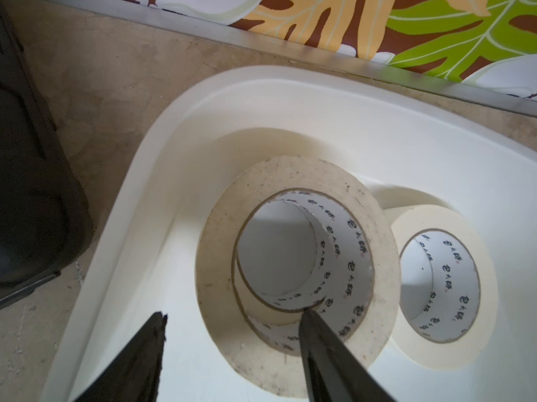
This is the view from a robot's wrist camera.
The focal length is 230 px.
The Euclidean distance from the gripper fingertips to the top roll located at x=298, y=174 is 7.7 cm.
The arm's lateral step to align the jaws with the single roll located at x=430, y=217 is 15.5 cm to the right.
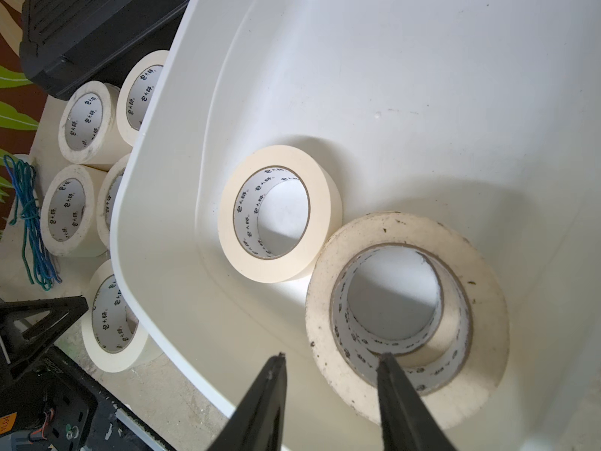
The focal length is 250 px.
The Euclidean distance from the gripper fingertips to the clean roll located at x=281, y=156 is 17.8 cm.
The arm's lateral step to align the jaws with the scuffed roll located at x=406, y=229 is 4.6 cm to the right.
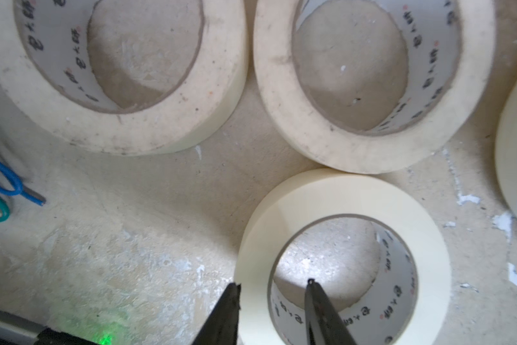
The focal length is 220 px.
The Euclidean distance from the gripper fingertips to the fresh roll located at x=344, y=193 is 5.5 cm.
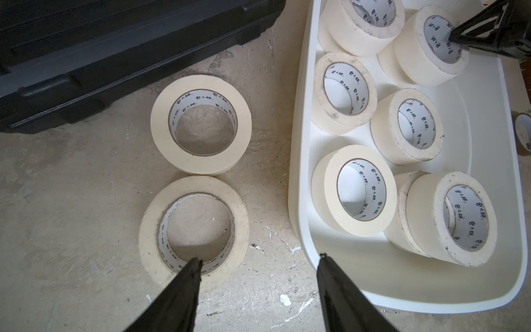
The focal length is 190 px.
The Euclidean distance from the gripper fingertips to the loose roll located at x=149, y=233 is 15.1 cm.
